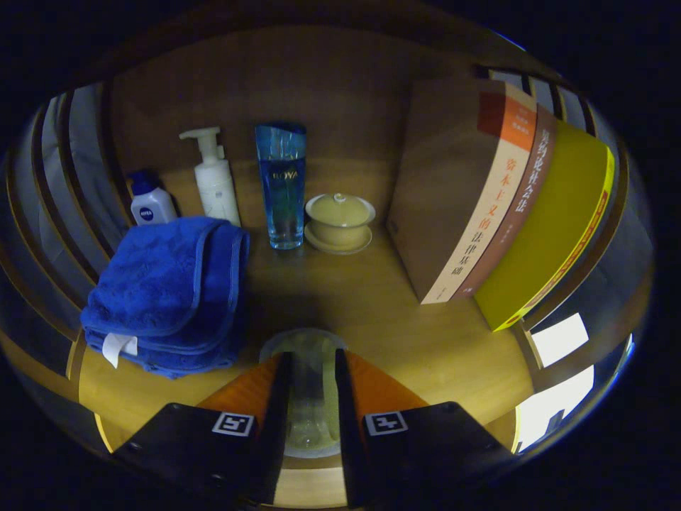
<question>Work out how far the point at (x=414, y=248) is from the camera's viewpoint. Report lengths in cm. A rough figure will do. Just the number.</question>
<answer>27</answer>
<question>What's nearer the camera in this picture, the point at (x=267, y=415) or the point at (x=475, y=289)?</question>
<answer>point at (x=267, y=415)</answer>
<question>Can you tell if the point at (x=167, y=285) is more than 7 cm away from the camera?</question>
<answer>yes</answer>
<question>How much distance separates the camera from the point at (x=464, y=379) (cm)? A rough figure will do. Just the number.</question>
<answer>18</answer>
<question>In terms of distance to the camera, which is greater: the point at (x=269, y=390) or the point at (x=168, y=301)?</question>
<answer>point at (x=168, y=301)</answer>
